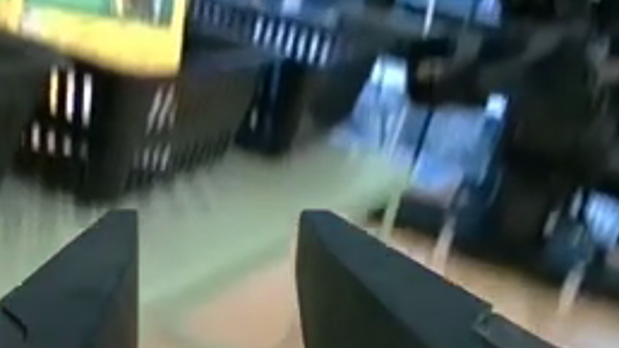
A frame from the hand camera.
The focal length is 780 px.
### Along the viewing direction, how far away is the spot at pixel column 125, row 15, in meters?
0.318

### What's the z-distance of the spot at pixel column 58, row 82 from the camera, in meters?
0.242

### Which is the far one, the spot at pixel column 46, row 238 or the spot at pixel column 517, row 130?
spot at pixel column 517, row 130

